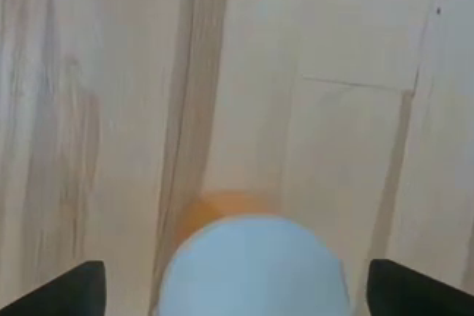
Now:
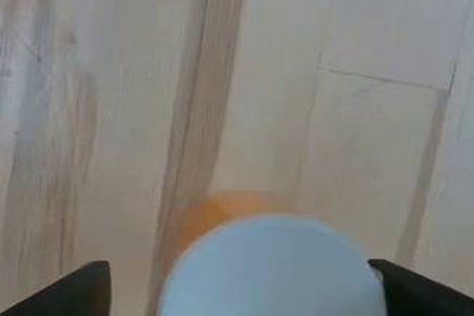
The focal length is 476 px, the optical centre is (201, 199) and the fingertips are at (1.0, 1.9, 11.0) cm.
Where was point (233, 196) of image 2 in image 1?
[223, 196]
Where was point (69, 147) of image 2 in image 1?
[77, 157]
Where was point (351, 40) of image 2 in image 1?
[323, 51]
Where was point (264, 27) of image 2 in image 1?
[244, 43]
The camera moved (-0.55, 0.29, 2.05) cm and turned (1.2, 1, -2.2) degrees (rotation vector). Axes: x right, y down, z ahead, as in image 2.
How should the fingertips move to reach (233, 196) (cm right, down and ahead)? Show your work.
Match in image 1: (223, 196)
Lens distortion: small
With the camera's turn undone = (223, 196) rotated by (-1.2, -1, 2.2) degrees = (215, 207)
Shift in x = 215 - 233 = -18 px
Pixels from centre = 215 - 201 = 14 px
Depth = (focal length * move right - pixels from centre * move ahead) / shift = (476 * (-0.55) - 14 * 2.05) / (-18) = (-261.8 - 28.7) / (-18) = -290.5 / (-18) = 16.1 cm
Right of the camera = (x - centre x) * depth / focal length = (233 - 201) * 16.1 / 476 = 1.1 cm
Down from the camera = (y - centre y) * depth / focal length = (196 - 199) * 16.1 / 476 = -0.1 cm
From the fingertips = (right, down, depth) - fingertips = (1.1, -0.1, 16.1) - (1.0, 1.9, 11.0) = (0.1, -2.0, 5.1) cm
Between the fingers? no
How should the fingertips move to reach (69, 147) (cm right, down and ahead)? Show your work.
Match in image 1: (77, 157)
Lens distortion: small
With the camera's turn undone = (77, 157) rotated by (-1.2, -1, 2.2) degrees = (70, 162)
Shift in y = 162 - 147 = 15 px
Pixels from centre = 162 - 199 = -37 px
Depth = (focal length * move down - pixels from centre * move ahead) / shift = (476 * 0.29 - (-37) * 2.05) / 15 = (138.04 - (-75.85)) / 15 = 213.89 / 15 = 14.3 cm
Right of the camera = (x - centre x) * depth / focal length = (69 - 201) * 14.3 / 476 = -4.0 cm
Down from the camera = (y - centre y) * depth / focal length = (147 - 199) * 14.3 / 476 = -1.6 cm
From the fingertips = (right, down, depth) - fingertips = (-4.0, -1.6, 14.3) - (1.0, 1.9, 11.0) = (-5.0, -3.5, 3.3) cm
Between the fingers? no
